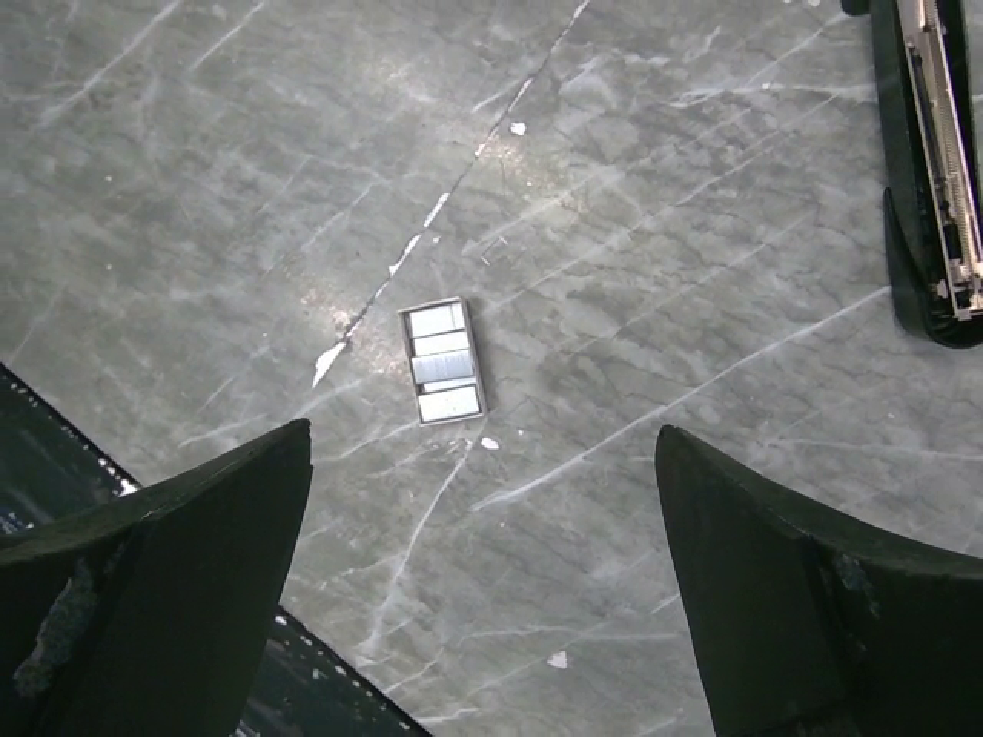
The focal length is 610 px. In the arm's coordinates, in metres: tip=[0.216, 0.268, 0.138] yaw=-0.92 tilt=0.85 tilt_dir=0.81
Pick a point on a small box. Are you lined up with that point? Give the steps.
Small box: pixel (438, 337)
Where the gripper would land if it went straight down: (544, 394)
Error right in the image ≈ -0.048 m
Error up in the image ≈ 0.026 m
Image right, in the arm's axes = (cos(yaw), sin(yaw)) = (cos(-0.92), sin(-0.92)) = (0.606, -0.796)
Image up, in the arm's axes = (-sin(yaw), cos(yaw)) = (0.796, 0.606)
Move = error right × image right + error up × image up = -0.048 × (0.606, -0.796) + 0.026 × (0.796, 0.606) = (-0.008, 0.054) m
Target = tip + move = (0.216, 0.268) + (-0.008, 0.054) = (0.208, 0.322) m
Length of the move = √((-0.008)² + 0.054²) = 0.055 m
Lined up (within 0.02 m)? 0.055 ≥ 0.02, so no
